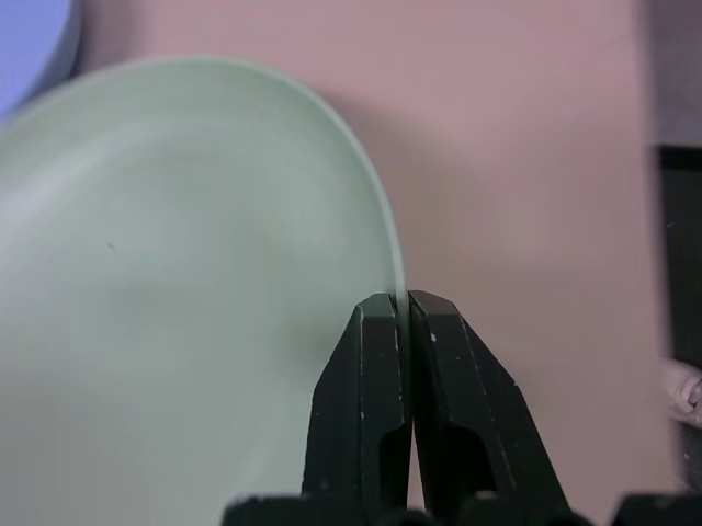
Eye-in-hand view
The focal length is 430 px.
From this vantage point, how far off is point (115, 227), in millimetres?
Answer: Looks like 151 mm.
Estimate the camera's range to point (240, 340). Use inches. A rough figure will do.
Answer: Somewhere near 5 in.
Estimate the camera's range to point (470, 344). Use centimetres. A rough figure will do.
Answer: Somewhere near 7 cm.
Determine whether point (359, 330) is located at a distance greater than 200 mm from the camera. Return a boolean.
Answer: false
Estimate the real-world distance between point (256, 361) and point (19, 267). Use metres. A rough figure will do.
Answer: The distance is about 0.10 m.
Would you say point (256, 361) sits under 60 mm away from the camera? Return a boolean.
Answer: false
